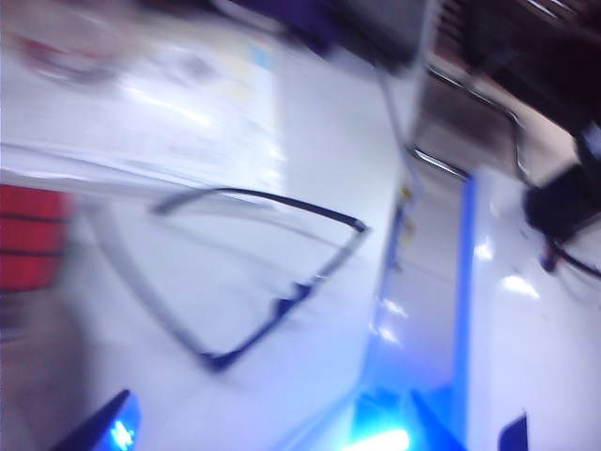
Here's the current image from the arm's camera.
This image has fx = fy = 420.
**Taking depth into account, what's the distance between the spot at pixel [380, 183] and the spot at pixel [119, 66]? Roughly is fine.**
244 mm

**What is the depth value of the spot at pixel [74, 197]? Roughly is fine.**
286 mm

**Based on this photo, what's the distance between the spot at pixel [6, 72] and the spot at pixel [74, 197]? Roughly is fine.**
111 mm

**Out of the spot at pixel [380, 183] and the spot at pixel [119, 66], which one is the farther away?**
The spot at pixel [380, 183]

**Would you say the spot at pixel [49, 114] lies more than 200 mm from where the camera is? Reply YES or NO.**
YES

